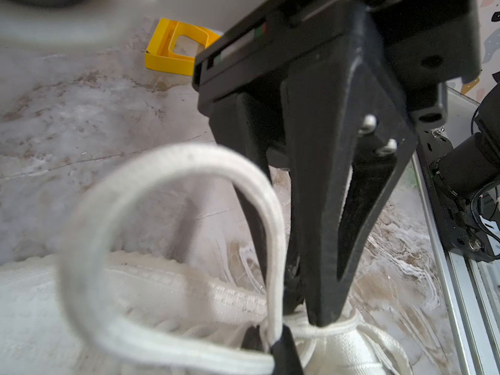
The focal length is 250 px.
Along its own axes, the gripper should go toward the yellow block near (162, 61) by 11cm left and 9cm up.
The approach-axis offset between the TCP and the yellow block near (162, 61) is 22cm.
